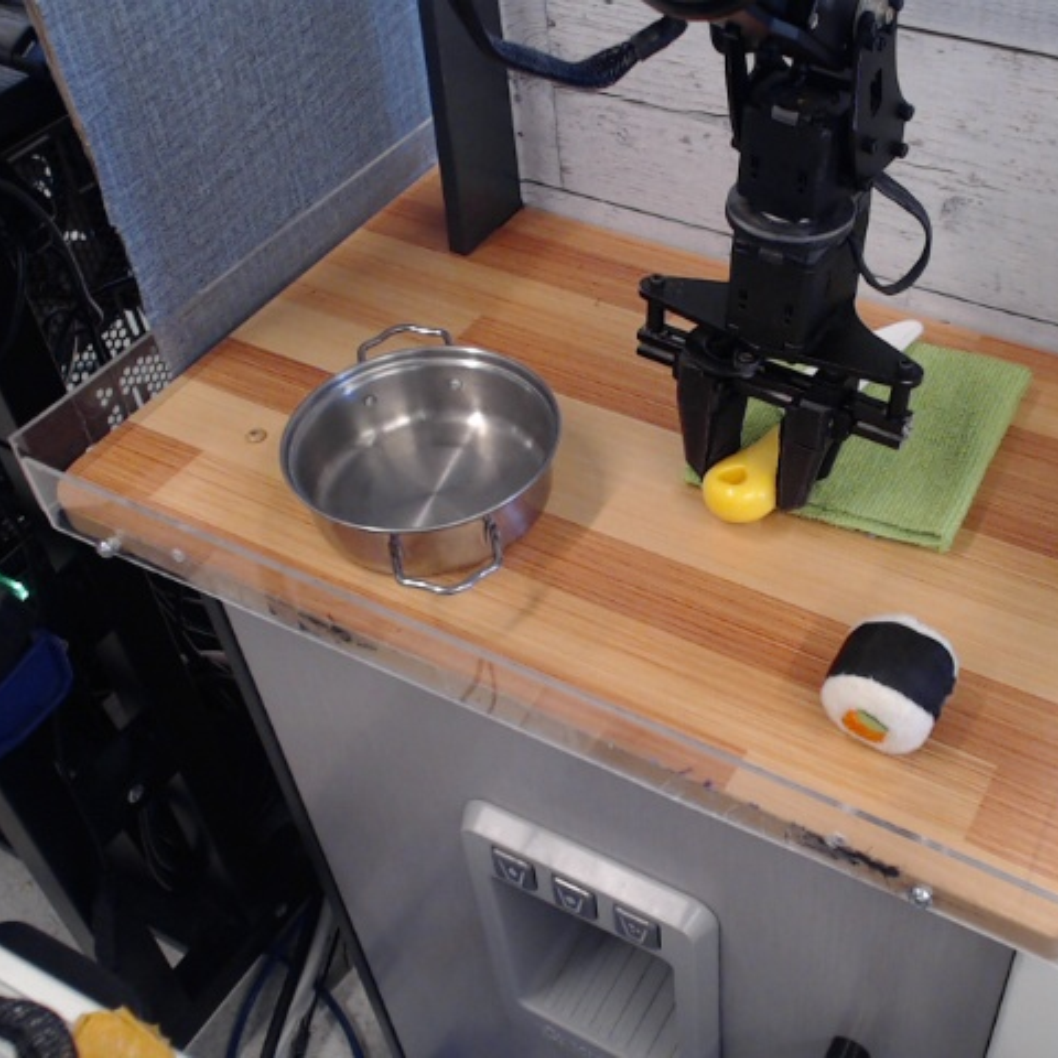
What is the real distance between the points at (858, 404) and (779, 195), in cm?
8.0
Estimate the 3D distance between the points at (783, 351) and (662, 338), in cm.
5.3
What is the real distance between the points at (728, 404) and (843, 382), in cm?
5.3
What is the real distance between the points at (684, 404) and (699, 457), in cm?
2.3
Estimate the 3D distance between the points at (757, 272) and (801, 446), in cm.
6.3
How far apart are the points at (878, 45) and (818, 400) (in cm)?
11.8
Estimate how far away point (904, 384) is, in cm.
42.9
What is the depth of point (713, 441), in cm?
48.4
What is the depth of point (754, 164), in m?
0.401
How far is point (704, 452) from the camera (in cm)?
48.2
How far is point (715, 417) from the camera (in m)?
0.476
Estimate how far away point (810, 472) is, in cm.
46.0
